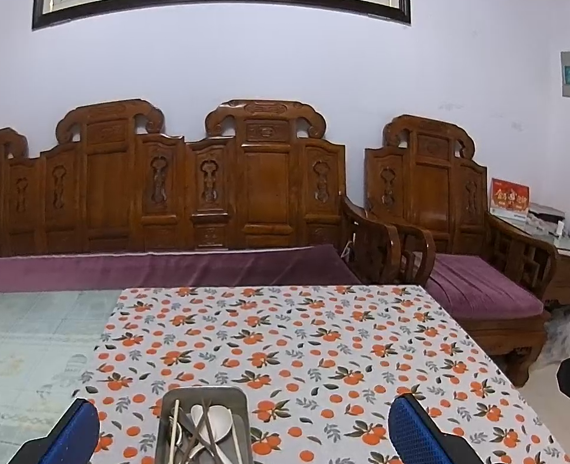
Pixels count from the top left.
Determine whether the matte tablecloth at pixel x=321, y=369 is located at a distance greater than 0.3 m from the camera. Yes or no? yes
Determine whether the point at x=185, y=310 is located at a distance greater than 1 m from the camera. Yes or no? no
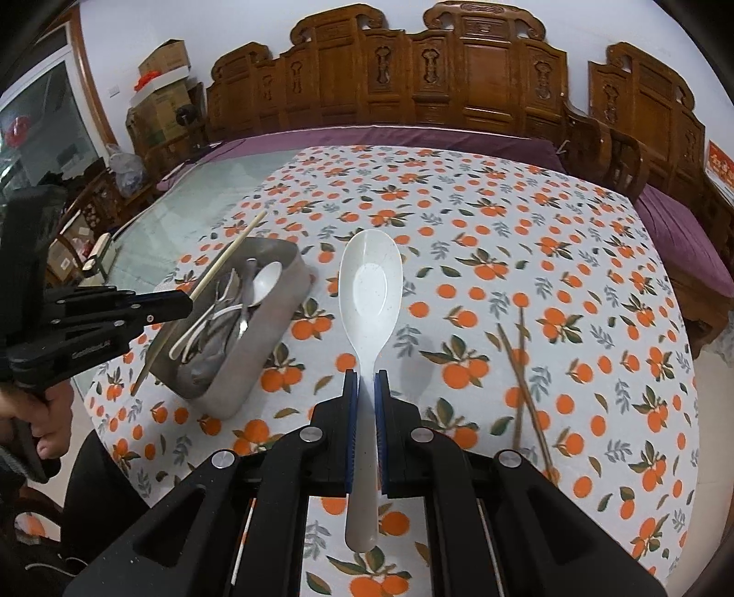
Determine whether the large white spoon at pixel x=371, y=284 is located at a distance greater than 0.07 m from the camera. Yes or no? yes
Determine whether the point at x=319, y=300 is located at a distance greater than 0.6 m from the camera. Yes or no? no
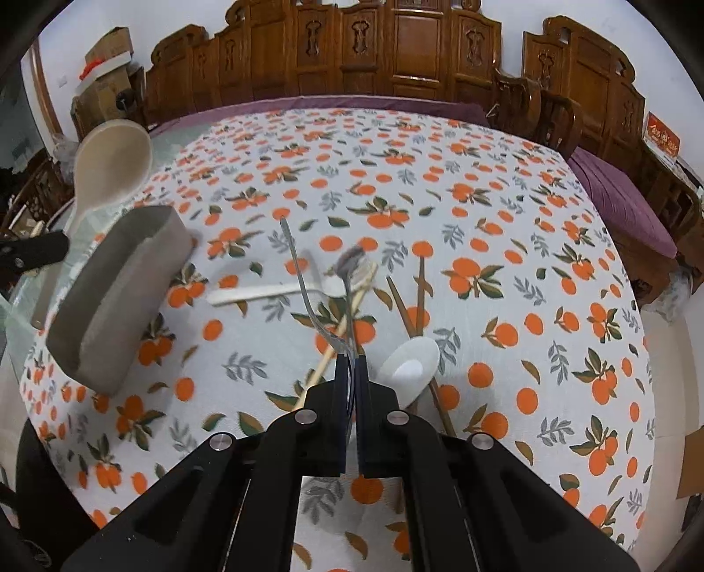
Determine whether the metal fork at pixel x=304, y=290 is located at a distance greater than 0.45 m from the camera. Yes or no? no
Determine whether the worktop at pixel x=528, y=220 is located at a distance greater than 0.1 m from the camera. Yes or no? yes
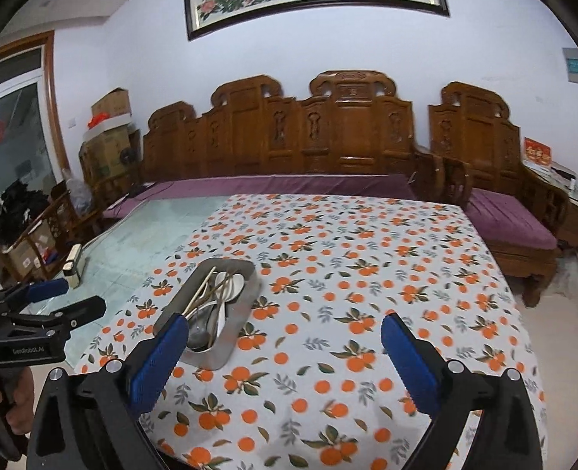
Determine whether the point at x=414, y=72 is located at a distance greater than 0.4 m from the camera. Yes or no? yes
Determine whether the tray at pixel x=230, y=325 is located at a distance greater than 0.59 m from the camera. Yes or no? no
